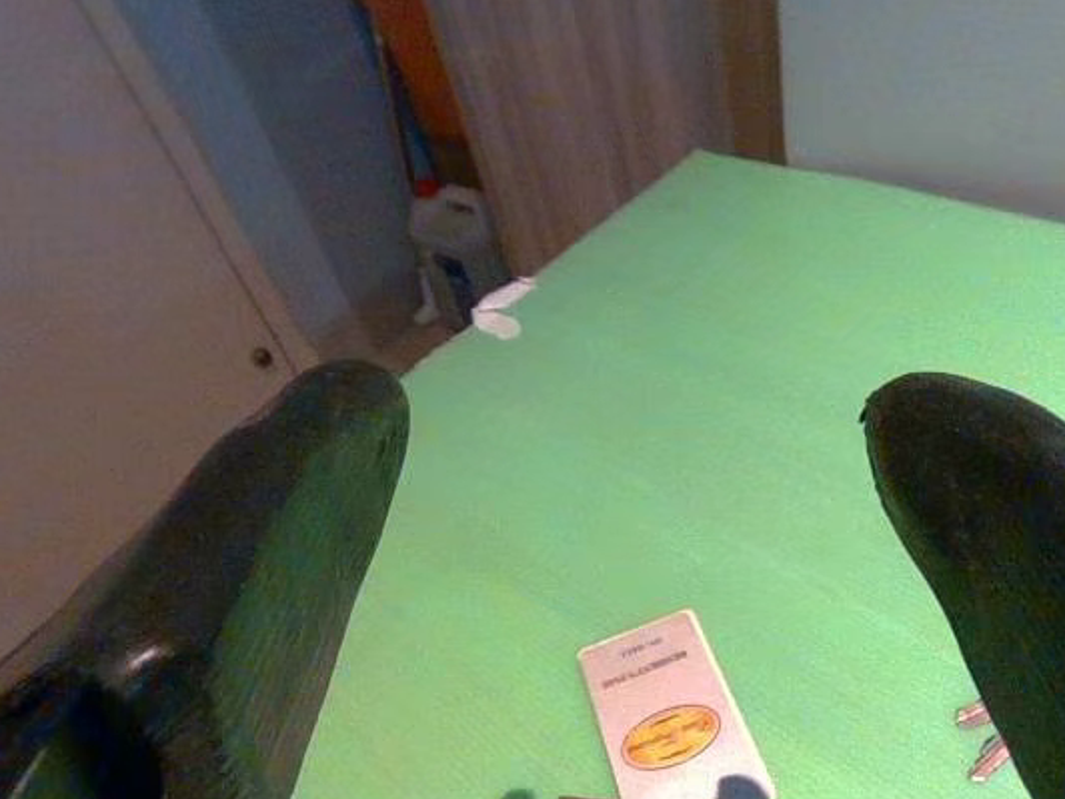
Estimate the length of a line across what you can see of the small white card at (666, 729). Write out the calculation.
Physical size ≈ 5.0 cm
Opposite edges: (608, 752), (734, 703)
Size in the image = √((734 − 608)² + (752 − 703)²) = 135 px
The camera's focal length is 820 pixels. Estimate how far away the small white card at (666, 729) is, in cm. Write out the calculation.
Distance = focal length × physical size ÷ size in the image = 820 × 5.0 ÷ 135 = 30.4 cm
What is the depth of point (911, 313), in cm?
44.4
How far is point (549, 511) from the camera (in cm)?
39.5
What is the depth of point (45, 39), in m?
0.844
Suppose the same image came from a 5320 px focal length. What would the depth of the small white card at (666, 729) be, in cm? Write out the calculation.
Distance = focal length × physical size ÷ size in the image = 5320 × 5.0 ÷ 135 = 197.0 cm
